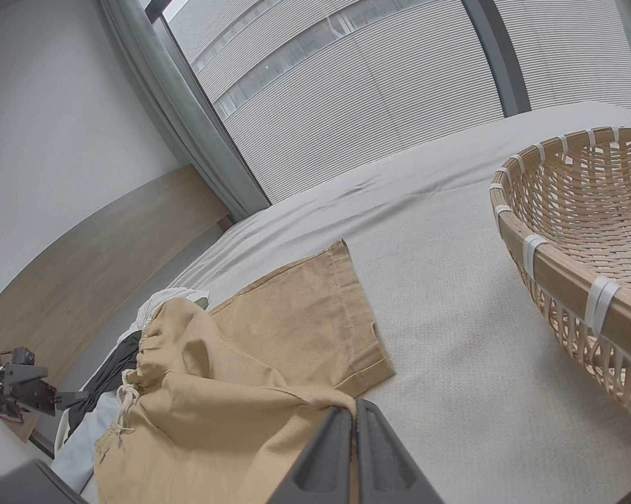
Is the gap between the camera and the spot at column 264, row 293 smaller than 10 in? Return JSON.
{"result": false}

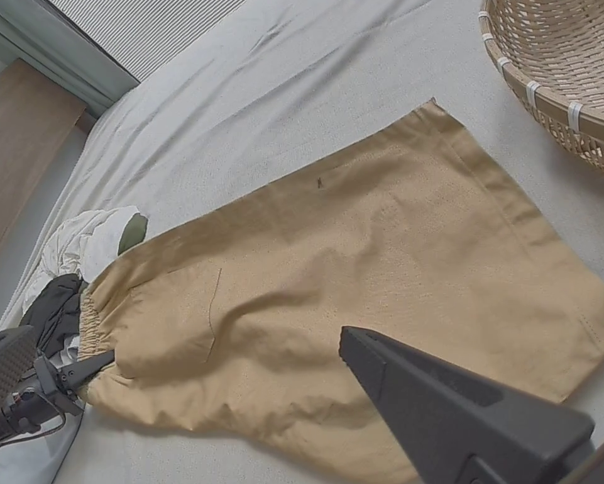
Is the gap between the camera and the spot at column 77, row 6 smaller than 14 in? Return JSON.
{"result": false}

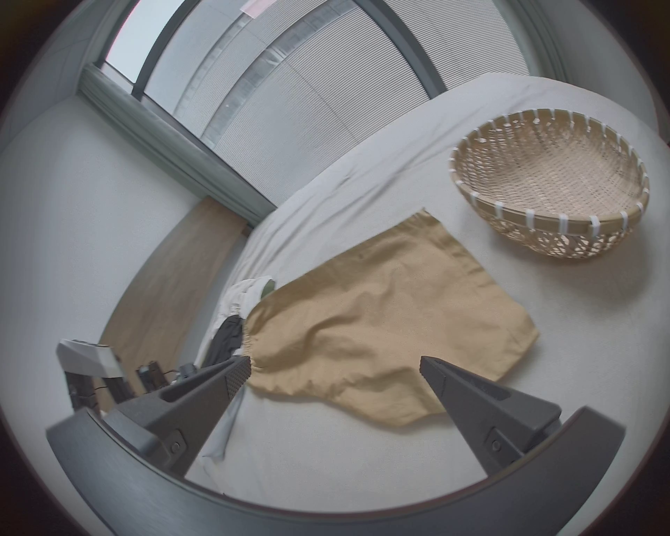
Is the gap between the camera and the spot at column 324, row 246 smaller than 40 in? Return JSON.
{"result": true}

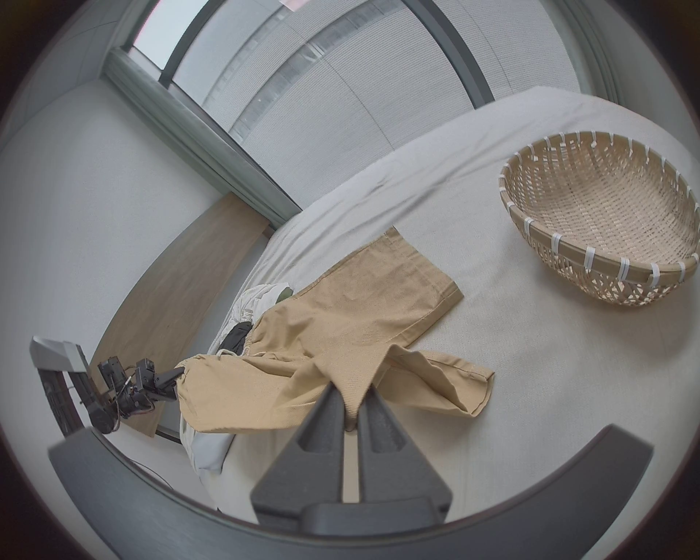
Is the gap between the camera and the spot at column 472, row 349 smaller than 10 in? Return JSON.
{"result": true}

